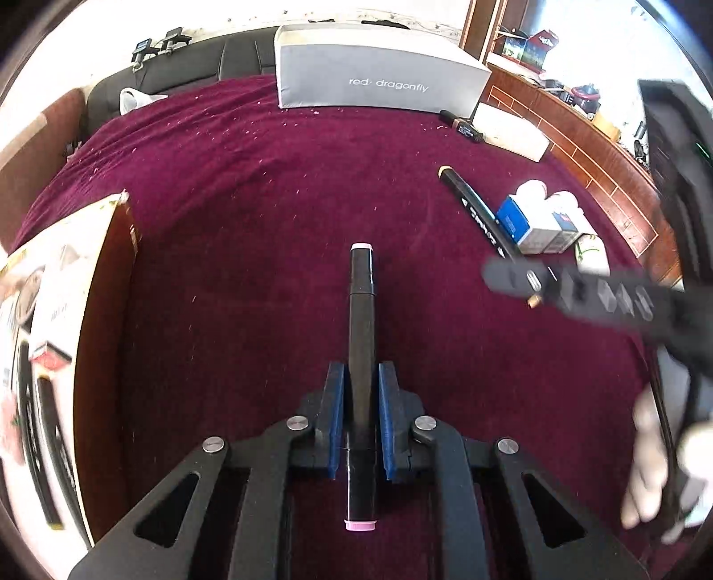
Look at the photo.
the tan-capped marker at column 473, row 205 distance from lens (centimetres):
19
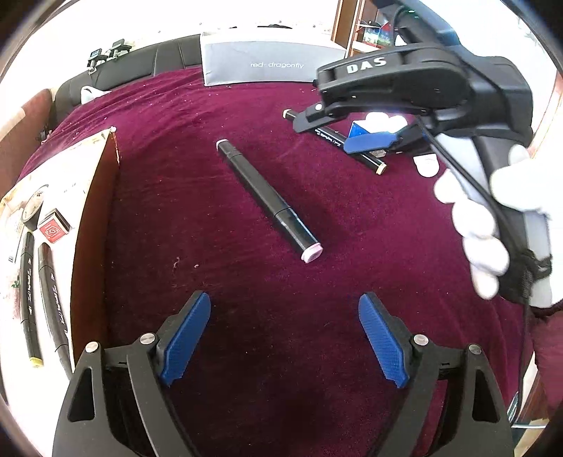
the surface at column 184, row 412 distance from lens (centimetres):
8
